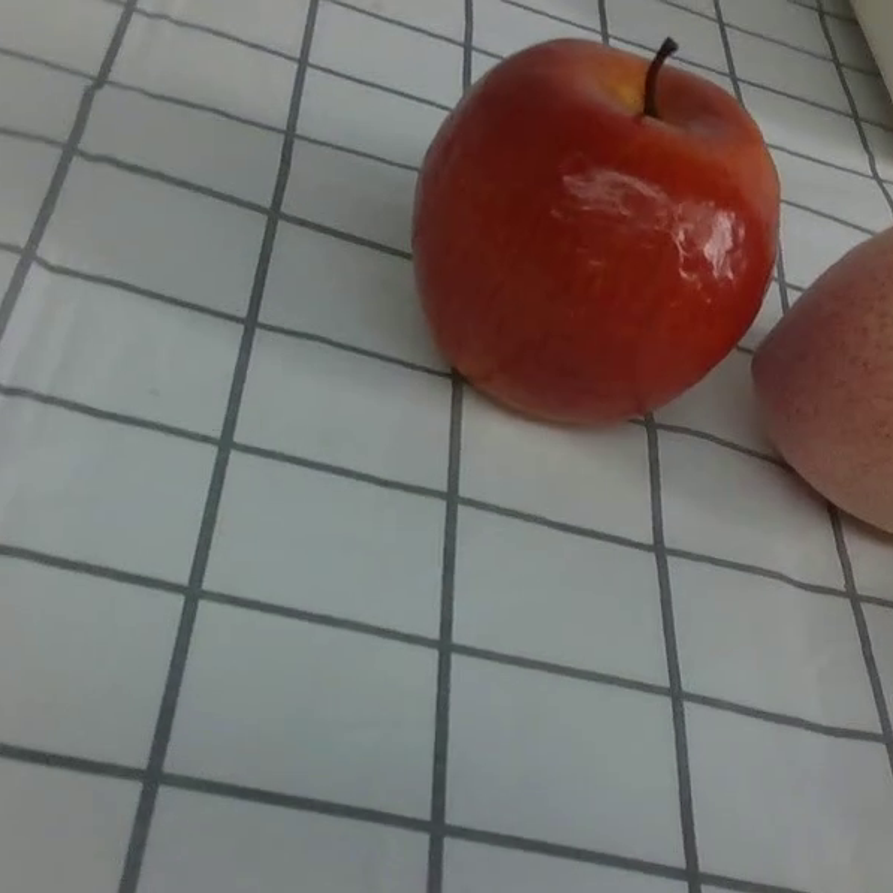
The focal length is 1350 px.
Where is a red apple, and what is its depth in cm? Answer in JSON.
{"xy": [599, 189], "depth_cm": 24.6}
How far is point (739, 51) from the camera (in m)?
0.464
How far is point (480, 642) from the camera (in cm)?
24.6
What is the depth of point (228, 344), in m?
0.277
